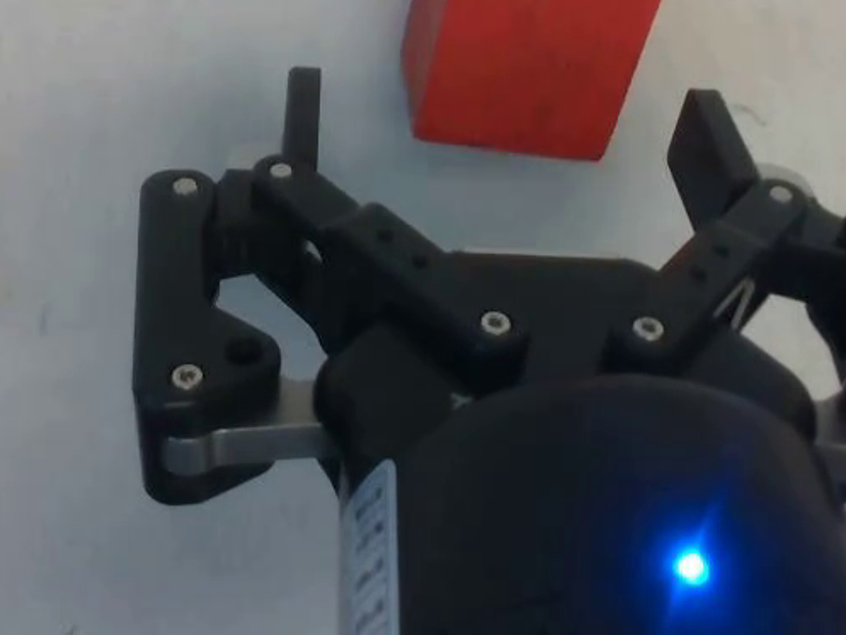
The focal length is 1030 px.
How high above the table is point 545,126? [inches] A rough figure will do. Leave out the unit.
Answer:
2
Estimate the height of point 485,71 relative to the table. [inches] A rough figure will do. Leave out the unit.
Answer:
2
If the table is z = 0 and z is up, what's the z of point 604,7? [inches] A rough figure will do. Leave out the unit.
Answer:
2
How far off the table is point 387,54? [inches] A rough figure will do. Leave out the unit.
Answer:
0
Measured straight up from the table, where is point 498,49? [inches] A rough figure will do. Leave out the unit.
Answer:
2
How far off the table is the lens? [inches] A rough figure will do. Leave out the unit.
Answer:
11
